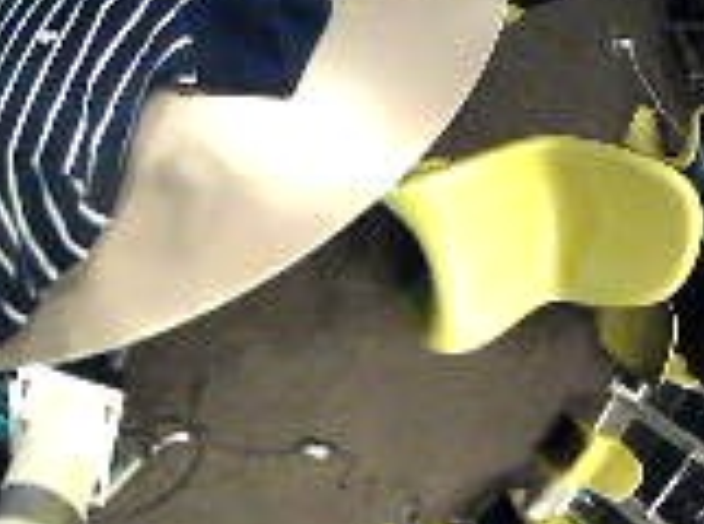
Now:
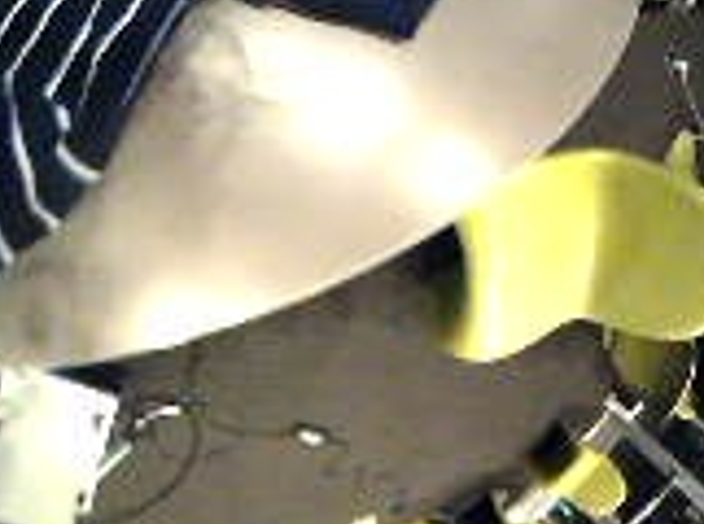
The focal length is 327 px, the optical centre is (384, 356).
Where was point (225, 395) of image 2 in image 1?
[229, 416]
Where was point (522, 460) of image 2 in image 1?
[534, 455]
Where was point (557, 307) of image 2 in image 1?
[529, 294]
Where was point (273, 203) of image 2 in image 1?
[219, 224]
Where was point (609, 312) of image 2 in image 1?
[579, 290]
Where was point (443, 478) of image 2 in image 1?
[456, 481]
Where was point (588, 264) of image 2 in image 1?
[550, 247]
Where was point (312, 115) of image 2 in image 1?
[236, 161]
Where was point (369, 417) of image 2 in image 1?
[371, 425]
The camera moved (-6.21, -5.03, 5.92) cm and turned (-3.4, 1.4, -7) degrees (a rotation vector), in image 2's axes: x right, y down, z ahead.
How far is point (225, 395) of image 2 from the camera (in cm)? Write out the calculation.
In image 1: (229, 416)
Lens distortion: too large to triangulate
Depth ≈ 108.5 cm
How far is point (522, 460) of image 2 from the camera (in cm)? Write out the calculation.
In image 1: (534, 455)
Lens distortion: too large to triangulate
Depth ≈ 263.6 cm
